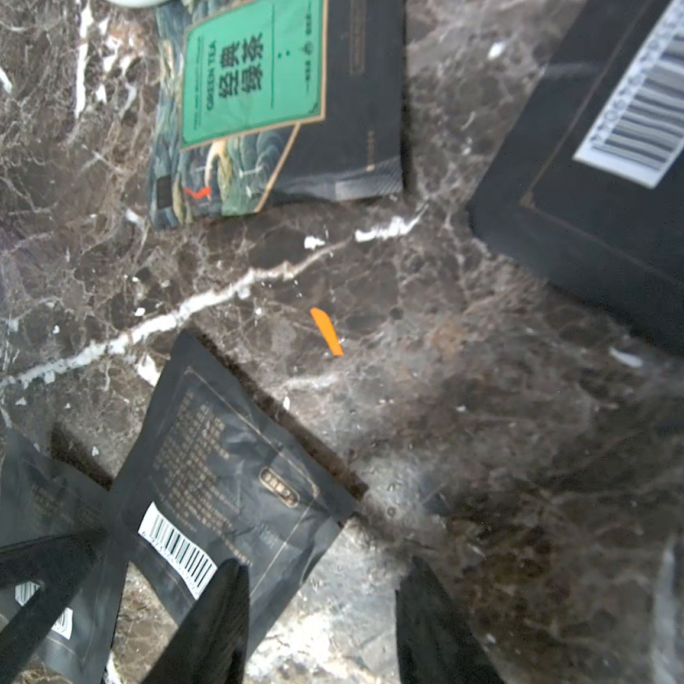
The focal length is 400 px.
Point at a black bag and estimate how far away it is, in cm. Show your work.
Pixel: (218, 490)
Endpoints: (140, 432), (296, 590)
Size in pixels = sqrt((296 - 140)^2 + (590 - 432)^2) = 222 px
Actual size ≈ 7.7 cm
Distance = focal length * actual size / size in pixels = 400 * 7.7 / 222 = 13.9 cm
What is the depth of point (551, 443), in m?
0.090
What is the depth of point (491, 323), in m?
0.094
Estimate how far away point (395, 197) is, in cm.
10.3
